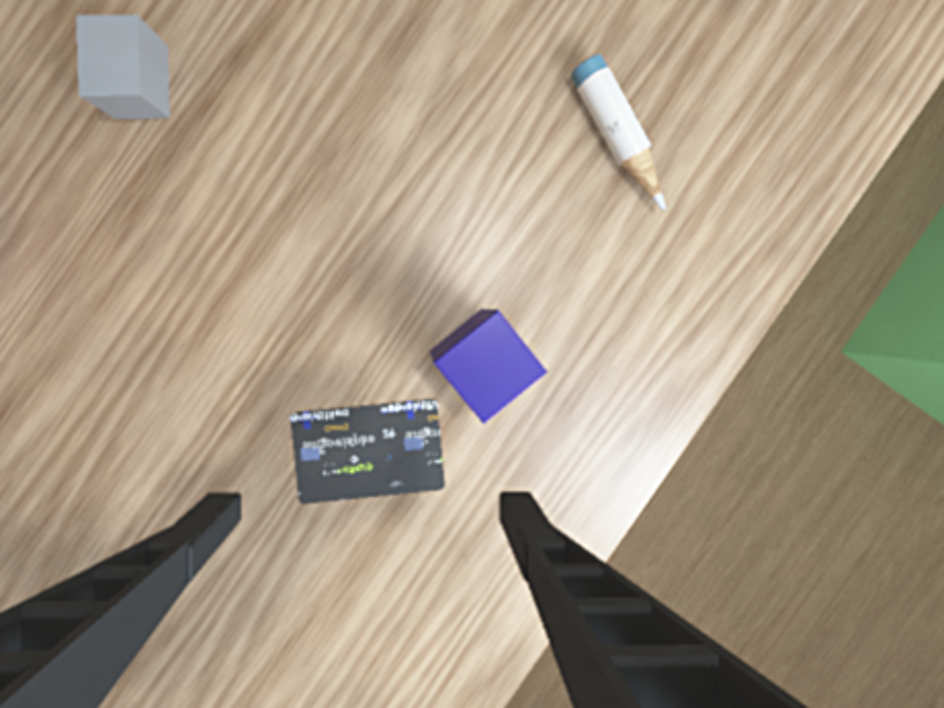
<question>Which direction, left or right, aligns the end effector with the card near (367,451)?</question>
<answer>left</answer>
<question>Need to align with the marker near (617,123): what's my horizontal and vertical correction? (in centimetres) A rough figure will do. Digits only. Use signs: + is right and down.</question>
<answer>(+12, -15)</answer>
<question>Could you work out the full three-part move from my fingertips to the block near (121,66)? (in centimetres) A rough figure will do. Digits only. Count right and down and forward as positive.</question>
<answer>(-14, -17, +13)</answer>
